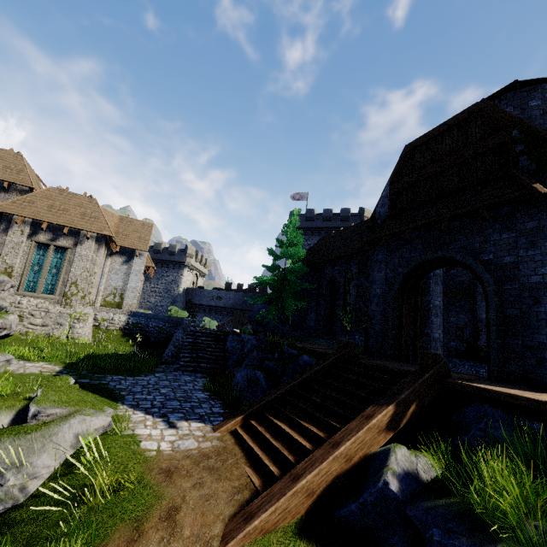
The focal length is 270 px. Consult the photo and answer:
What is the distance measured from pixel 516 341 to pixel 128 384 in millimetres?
12387

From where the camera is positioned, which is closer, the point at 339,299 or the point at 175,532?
the point at 175,532

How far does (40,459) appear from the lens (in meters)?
5.02

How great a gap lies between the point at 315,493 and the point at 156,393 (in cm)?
679

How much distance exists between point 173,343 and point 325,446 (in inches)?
513

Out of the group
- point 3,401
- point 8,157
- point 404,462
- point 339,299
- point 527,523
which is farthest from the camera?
point 8,157

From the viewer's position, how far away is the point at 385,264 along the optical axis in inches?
452

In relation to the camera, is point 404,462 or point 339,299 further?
point 339,299

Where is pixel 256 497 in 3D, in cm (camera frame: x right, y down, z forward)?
(-29, 383, 469)

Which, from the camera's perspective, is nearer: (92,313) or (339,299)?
(339,299)

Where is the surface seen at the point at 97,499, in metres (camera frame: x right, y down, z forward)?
(-2.86, 3.68, 4.45)

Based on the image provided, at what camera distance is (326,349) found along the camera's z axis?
12.2 metres

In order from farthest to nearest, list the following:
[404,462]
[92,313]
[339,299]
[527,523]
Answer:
[92,313], [339,299], [404,462], [527,523]

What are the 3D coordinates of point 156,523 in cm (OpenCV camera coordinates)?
(-174, 373, 409)

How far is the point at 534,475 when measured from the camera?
3.82 m

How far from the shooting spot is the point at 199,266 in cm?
5000

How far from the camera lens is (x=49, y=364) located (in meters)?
11.4

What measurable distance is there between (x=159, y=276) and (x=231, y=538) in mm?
45138

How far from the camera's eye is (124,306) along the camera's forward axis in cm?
2323

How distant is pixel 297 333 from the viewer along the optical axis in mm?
19906

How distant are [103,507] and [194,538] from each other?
1.63 meters

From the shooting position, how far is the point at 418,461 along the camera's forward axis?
14.6 feet

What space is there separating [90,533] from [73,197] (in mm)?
23661
